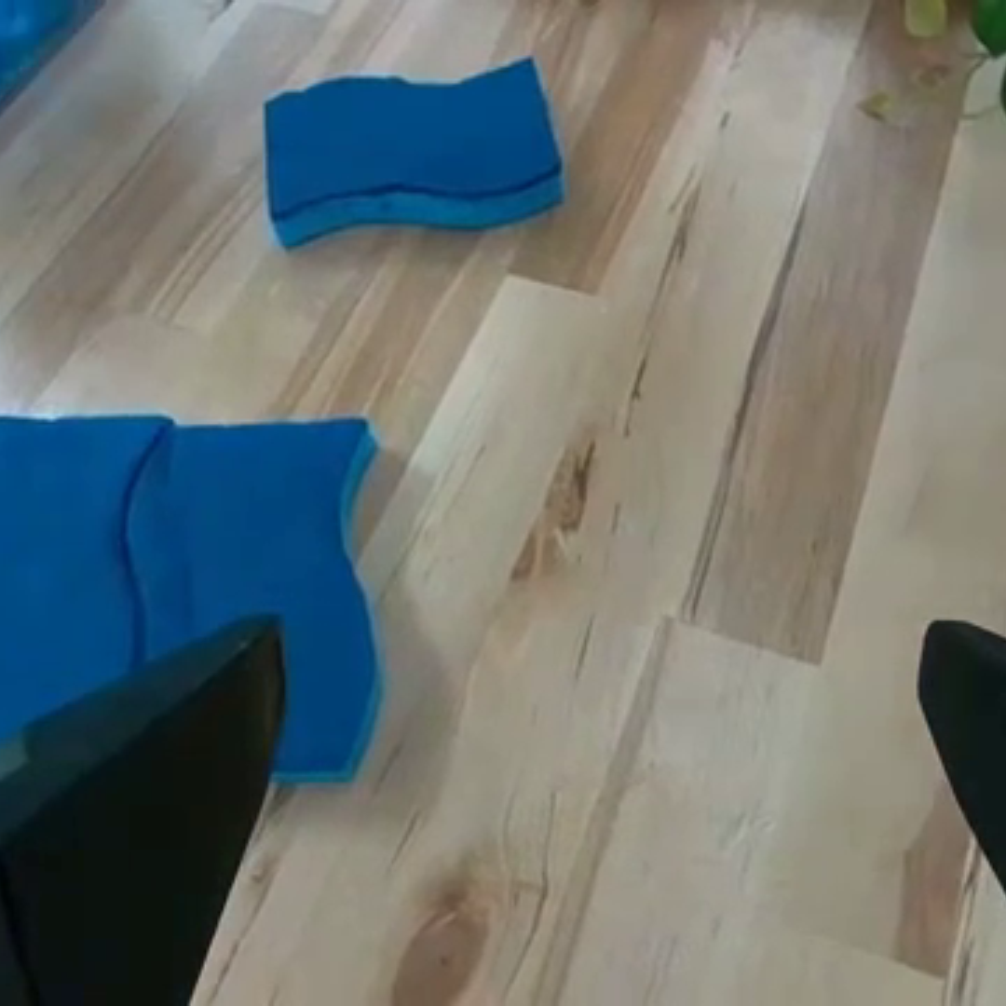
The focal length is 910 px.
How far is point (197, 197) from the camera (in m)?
0.346
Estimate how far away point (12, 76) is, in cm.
38.4
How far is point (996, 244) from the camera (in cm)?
30.5
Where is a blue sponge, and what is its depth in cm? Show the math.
Pixel: (392, 152)
Endpoints: (268, 168), (554, 138)
Span in the image = √((554 - 268)² + (168 - 138)²) = 288 px
Actual span ≈ 10.5 cm
Distance from the camera = focal length × actual span / span in the image = 910 × 10.5 / 288 = 33.2 cm
